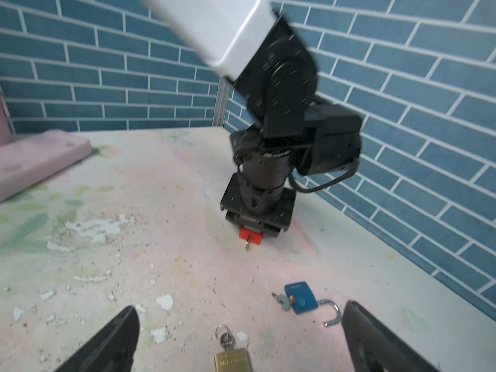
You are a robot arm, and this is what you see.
how far ahead of the gripper tips is the brass padlock at column 232, row 359 along its axis
Give it in inches. Digits only.
=> 2.5
Teleop question: on the wrist feed, do I drive up or down to aim at the brass padlock at column 232, row 359?
=> down
Do I correct left or right to get aligned with the key at column 248, row 246?
=> right
How far must the jaws travel forward to reach the level of the key at column 248, row 246? Give it in inches. Digits only.
=> 8.8
How far apart sideways are the gripper tips and the brass padlock at column 232, row 359, and in what direction? Give it in inches.
=> left 0.2
Report fingertip-to-blue padlock at column 300, row 298 range. Give it in inches. Digits only.
=> 9.3
